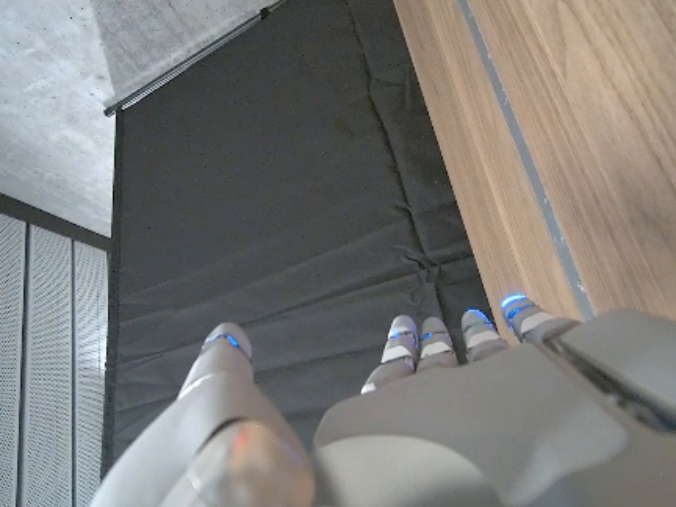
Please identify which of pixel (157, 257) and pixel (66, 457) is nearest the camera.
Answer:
pixel (157, 257)
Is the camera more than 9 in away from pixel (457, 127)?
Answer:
Yes.
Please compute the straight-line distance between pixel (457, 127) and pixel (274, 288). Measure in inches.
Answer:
18.2
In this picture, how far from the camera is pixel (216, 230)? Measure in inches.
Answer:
33.1
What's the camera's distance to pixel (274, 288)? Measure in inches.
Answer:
29.3
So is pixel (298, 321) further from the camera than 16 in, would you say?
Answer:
Yes.
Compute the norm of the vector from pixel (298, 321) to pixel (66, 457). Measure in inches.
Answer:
52.8
